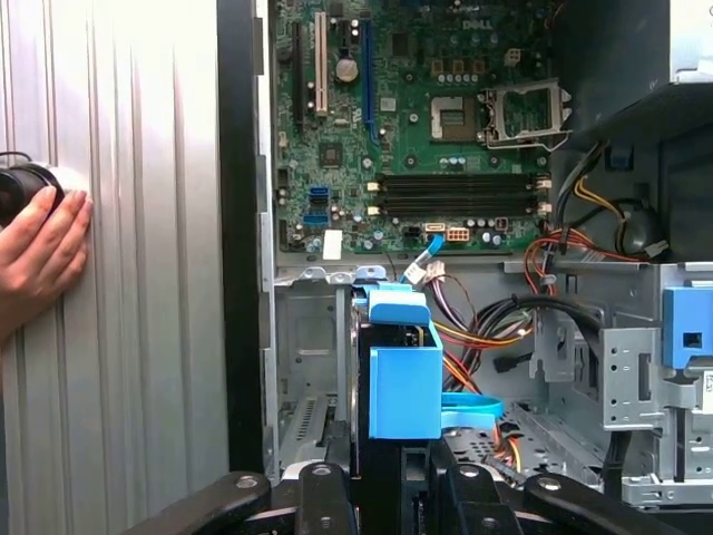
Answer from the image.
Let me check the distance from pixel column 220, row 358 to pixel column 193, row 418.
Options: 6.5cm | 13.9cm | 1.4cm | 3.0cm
6.5cm

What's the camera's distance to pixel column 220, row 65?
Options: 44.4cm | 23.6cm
23.6cm

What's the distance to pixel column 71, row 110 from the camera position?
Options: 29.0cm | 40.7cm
40.7cm

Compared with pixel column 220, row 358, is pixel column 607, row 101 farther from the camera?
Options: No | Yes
No

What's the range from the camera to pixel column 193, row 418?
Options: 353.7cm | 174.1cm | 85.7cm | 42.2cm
42.2cm

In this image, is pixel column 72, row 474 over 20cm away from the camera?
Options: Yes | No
Yes

